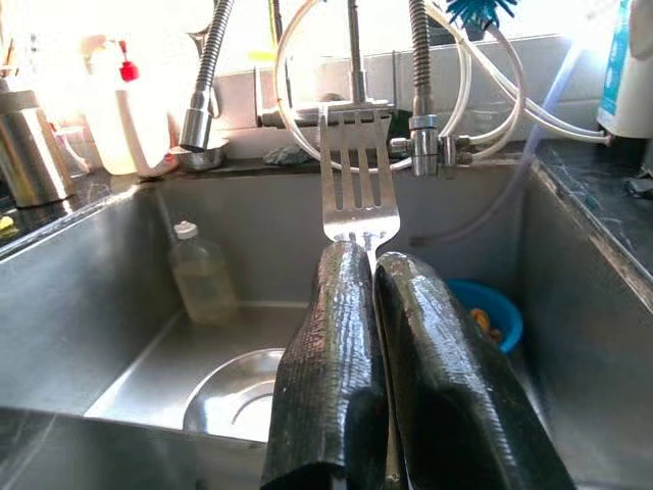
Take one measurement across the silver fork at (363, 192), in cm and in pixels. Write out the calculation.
Actual size ≈ 2.4 cm
Edge pixels: (322, 197), (393, 189)
Size in pixels = √((393 - 322)² + (197 - 189)²) = 71 px
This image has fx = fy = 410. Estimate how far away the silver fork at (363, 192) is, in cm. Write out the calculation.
Distance from the camera = focal length · actual size / size in pixels = 410 · 2.4 / 71 = 13.9 cm
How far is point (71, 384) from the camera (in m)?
0.47
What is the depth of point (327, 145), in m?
0.16
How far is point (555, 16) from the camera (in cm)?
44.9
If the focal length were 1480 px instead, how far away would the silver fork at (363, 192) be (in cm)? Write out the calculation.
Distance from the camera = focal length · actual size / size in pixels = 1480 · 2.4 / 71 = 50.0 cm
